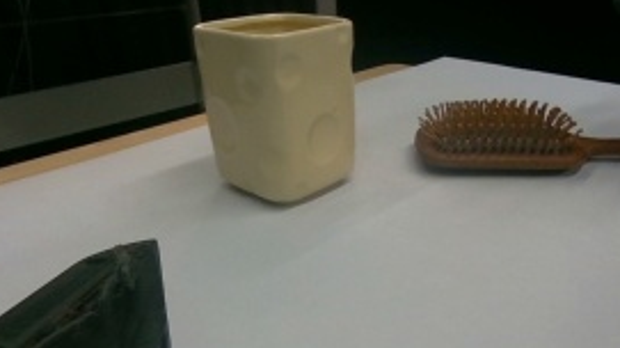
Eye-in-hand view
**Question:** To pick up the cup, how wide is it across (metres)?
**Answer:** Approx. 0.098 m.

